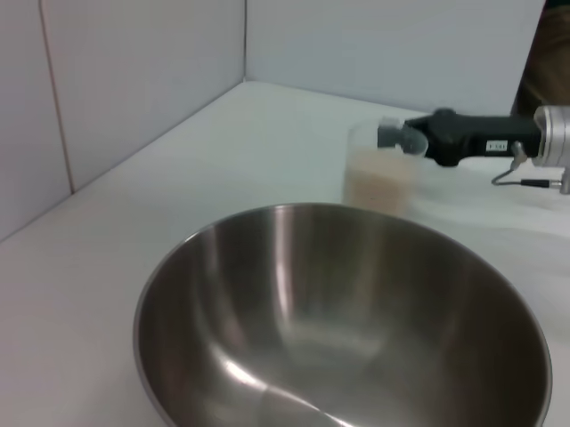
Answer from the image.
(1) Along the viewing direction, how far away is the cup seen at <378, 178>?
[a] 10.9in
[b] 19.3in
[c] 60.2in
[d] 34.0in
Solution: b
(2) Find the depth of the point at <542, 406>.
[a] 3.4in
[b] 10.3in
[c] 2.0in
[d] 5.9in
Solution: b
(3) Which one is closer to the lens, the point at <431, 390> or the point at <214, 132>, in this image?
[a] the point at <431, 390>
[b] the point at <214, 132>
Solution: a
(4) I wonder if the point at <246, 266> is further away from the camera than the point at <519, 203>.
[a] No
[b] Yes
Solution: a
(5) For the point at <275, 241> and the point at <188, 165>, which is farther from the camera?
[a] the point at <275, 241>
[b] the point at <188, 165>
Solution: b
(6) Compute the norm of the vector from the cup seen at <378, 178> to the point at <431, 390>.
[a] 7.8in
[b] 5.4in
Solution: a
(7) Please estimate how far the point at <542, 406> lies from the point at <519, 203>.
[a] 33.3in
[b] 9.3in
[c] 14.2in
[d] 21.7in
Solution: c
